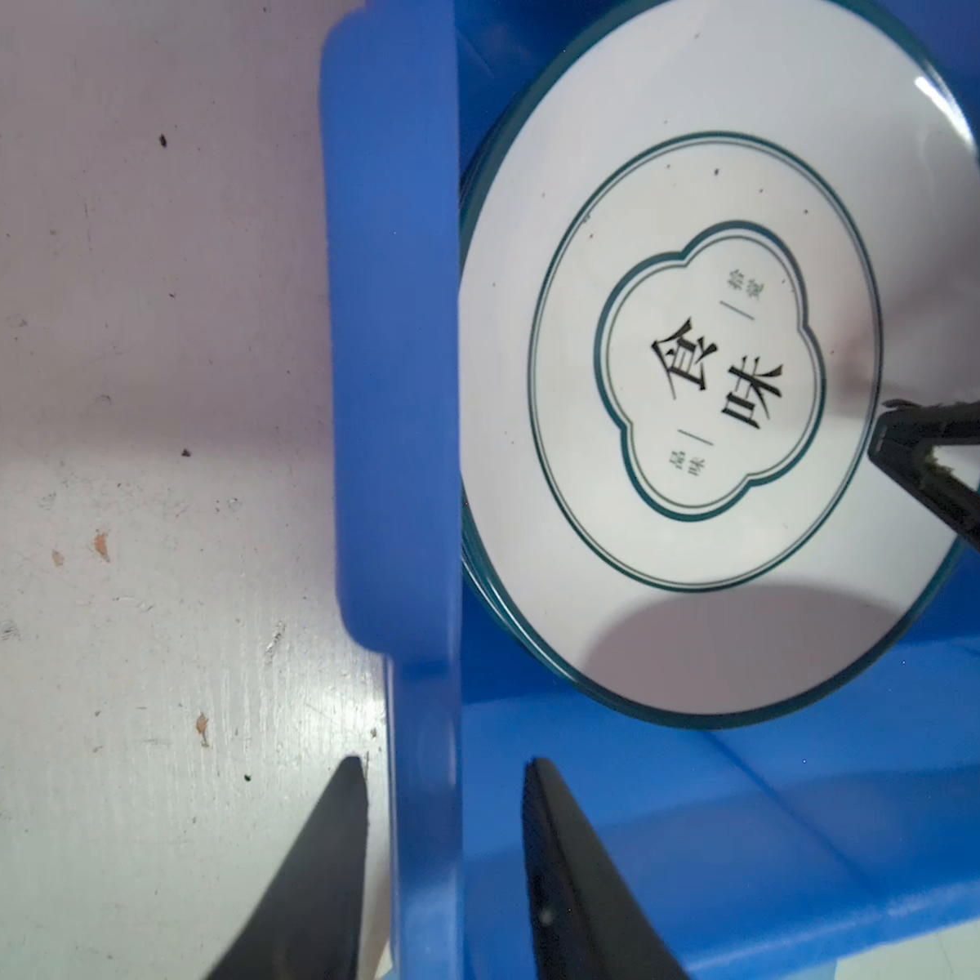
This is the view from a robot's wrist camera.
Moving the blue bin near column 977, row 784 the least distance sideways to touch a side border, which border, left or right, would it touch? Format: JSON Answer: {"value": "right"}
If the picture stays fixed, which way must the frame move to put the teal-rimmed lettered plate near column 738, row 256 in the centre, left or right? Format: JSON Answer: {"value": "right"}
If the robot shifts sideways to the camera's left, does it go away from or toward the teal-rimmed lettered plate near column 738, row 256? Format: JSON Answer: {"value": "away from"}
